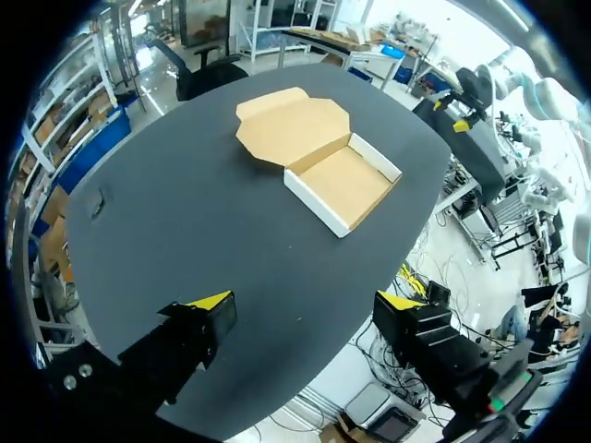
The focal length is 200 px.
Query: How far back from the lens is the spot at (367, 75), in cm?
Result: approx. 167.9 cm
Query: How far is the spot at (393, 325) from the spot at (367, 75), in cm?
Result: approx. 255.3 cm
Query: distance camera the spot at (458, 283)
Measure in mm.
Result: approx. 1198 mm
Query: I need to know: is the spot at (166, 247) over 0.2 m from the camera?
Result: yes
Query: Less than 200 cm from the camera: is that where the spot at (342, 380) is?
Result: yes
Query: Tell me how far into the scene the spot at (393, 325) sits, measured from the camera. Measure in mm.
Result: approx. 79 mm
